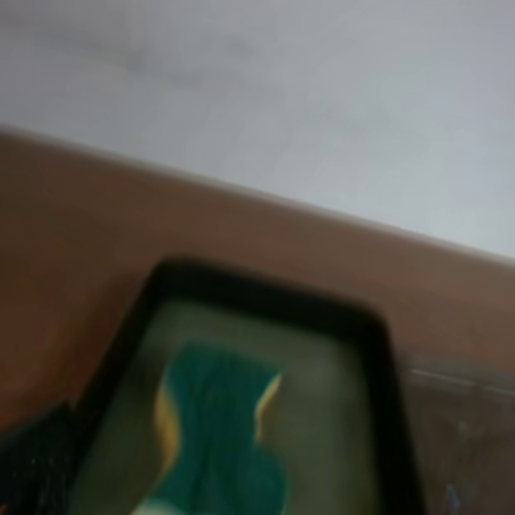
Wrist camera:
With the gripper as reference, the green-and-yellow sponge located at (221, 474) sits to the left.
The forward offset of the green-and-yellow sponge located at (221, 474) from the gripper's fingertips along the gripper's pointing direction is 8.7cm.
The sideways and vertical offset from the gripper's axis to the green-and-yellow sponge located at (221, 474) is 4.4cm to the left and 12.4cm down.
